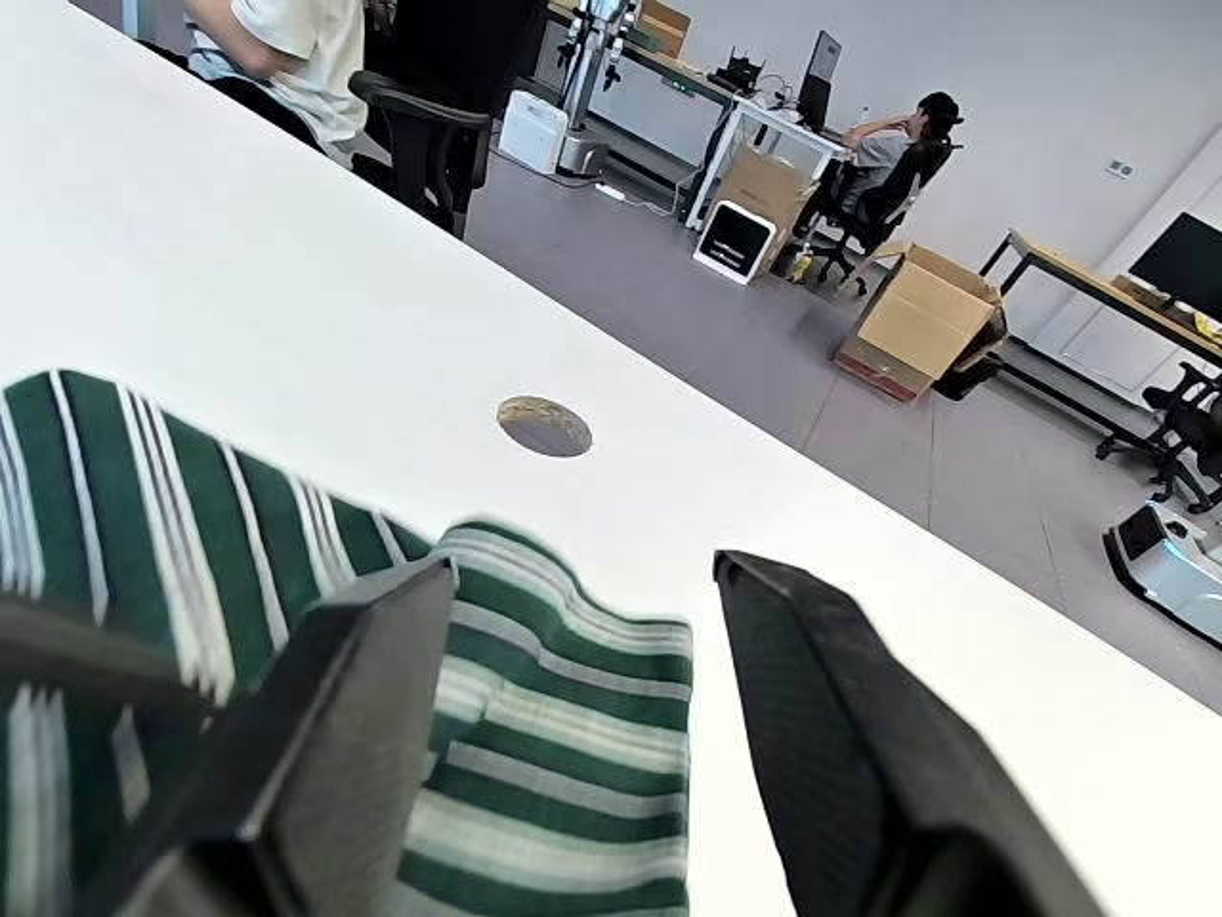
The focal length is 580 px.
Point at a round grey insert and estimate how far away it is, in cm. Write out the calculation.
Position in the image: (545, 423)
Edges: (501, 405), (588, 448)
Span in the image = √((588 − 501)² + (448 − 405)²) = 97 px
True span ≈ 5.1 cm
Distance from the camera = focal length × true span / span in the image = 580 × 5.1 / 97 = 30.5 cm
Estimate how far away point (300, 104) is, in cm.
105.4
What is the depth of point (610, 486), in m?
0.284
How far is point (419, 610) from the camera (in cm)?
8.4
